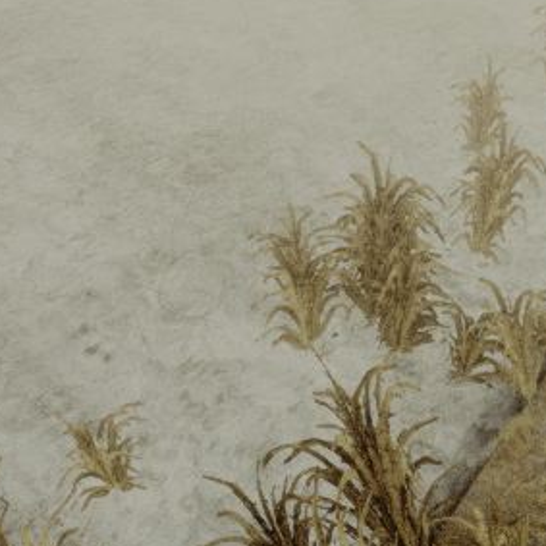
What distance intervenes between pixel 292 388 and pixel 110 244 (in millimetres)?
2899

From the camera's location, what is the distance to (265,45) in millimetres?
10381

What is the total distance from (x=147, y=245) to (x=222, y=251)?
88cm

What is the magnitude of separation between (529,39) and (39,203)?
8.21 m

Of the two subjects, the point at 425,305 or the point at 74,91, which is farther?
the point at 74,91

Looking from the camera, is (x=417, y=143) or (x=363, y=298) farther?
(x=417, y=143)

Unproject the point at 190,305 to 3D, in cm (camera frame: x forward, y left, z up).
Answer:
(697, 82, -30)

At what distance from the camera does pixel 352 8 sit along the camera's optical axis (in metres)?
11.1

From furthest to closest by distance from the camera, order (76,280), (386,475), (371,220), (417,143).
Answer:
(417,143), (76,280), (371,220), (386,475)

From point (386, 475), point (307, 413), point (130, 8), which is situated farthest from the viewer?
point (130, 8)

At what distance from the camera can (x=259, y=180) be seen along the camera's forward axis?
26.8 ft

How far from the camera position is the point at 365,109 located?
9.00 metres

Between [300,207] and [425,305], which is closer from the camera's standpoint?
[425,305]

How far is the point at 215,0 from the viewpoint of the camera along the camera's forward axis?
453 inches

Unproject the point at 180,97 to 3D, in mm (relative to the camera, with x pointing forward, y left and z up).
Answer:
(9523, 1354, 2708)

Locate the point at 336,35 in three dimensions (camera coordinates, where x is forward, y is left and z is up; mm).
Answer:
(10466, -1127, 4220)

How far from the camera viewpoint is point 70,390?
6472mm

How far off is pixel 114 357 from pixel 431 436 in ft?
10.4

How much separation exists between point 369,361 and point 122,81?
6222 mm

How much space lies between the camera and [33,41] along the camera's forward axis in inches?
425

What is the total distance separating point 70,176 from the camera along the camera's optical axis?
8500mm

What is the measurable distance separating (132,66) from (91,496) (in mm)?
6981

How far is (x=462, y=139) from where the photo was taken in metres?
8.35
